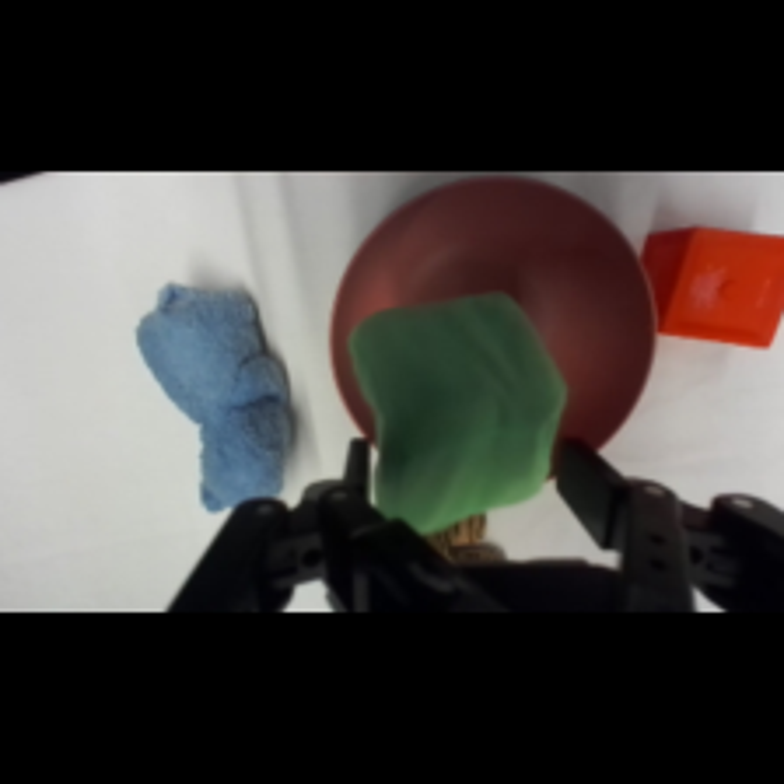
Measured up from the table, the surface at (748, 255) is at 2.0 inches.
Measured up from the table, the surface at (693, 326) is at 2.0 inches.
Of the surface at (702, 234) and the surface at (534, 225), the surface at (534, 225) is lower.
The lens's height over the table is 11.7 inches.
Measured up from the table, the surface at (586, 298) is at 0.8 inches.
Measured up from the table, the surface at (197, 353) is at 2.0 inches.
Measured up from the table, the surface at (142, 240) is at 0.0 inches.
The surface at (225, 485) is 2.7 inches above the table.
